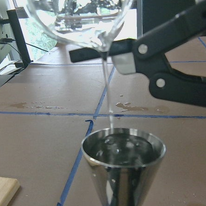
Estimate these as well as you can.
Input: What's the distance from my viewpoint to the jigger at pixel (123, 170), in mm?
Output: ~112mm
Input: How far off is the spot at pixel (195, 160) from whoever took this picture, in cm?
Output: ~39.9cm
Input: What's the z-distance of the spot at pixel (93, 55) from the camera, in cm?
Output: ~12.4cm
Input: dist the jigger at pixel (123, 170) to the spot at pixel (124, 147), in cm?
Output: ~3.8cm
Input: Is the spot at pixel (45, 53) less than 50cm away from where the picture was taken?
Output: No
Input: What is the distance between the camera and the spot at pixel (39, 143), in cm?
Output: ~48.7cm
